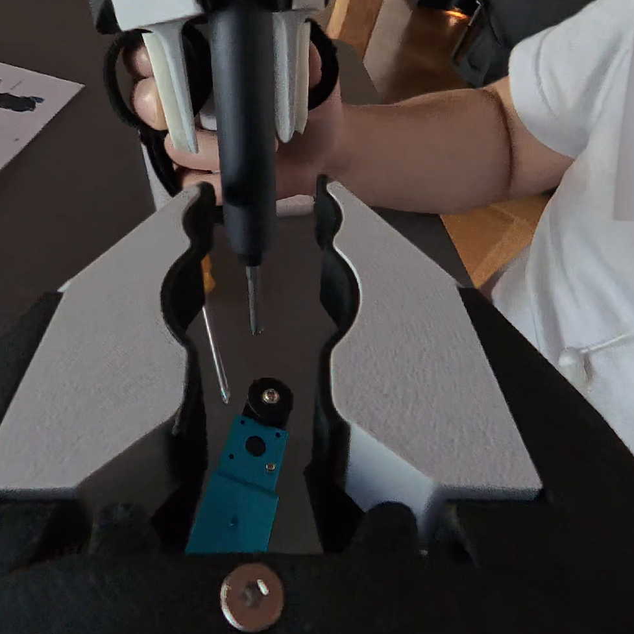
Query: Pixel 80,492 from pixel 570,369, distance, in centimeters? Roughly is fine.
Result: 29cm.
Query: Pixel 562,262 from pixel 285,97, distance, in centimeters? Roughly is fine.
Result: 23cm.
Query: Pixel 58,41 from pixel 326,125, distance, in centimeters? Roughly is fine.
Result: 37cm.
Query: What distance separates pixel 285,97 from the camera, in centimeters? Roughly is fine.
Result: 17cm.
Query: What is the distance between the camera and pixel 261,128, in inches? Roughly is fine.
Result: 5in.
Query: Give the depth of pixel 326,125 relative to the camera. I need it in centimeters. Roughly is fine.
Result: 26cm.
